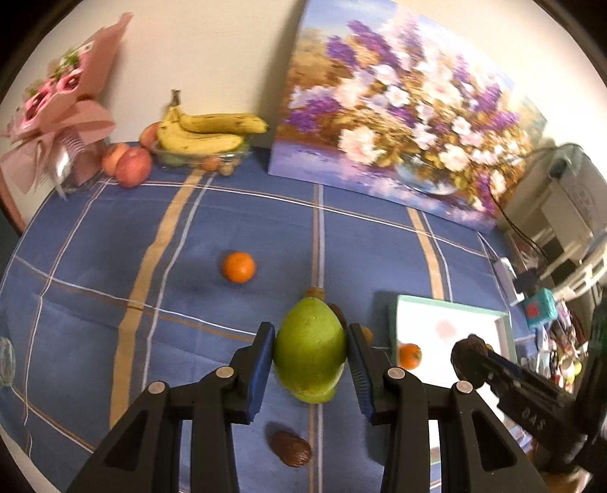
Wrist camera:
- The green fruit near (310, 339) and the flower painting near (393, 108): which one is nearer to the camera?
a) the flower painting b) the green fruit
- b
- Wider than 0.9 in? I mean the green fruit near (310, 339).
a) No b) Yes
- b
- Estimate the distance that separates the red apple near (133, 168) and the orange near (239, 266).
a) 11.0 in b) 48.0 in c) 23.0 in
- a
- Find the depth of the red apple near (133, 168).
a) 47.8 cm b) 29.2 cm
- b
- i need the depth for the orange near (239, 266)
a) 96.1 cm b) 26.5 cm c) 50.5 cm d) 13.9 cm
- b
